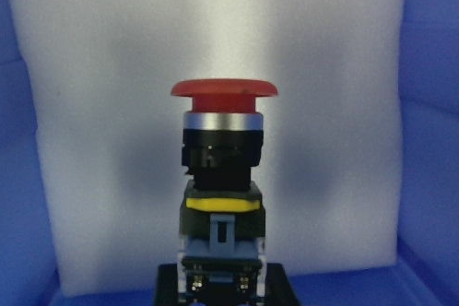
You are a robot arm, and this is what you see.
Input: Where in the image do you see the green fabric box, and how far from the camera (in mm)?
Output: No green fabric box in this image.
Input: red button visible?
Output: Yes.
